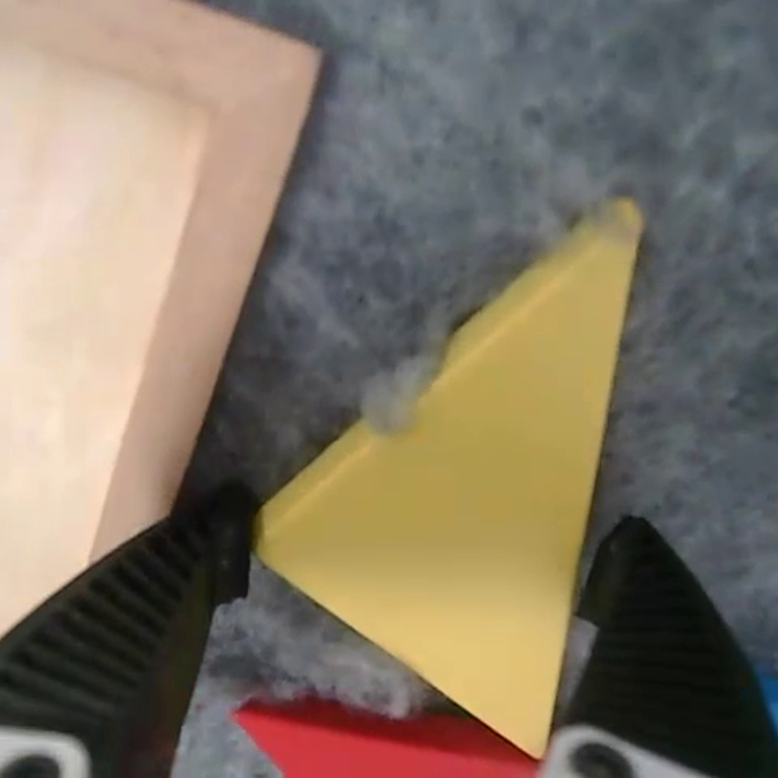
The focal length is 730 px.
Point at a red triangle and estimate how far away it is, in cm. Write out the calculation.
Position in the image: (313, 738)
Opposite edges: (255, 739), (504, 739)
Span in the image = 504 - 255 = 249 px
Real span ≈ 4.3 cm
Depth = focal length * real span / span in the image = 730 * 4.3 / 249 = 12.6 cm
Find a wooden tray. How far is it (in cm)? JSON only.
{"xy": [15, 198], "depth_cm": 9.3}
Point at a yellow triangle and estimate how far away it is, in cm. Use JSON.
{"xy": [436, 534], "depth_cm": 10.8}
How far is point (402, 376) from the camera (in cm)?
10.3
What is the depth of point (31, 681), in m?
0.081
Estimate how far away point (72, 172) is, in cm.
9.2
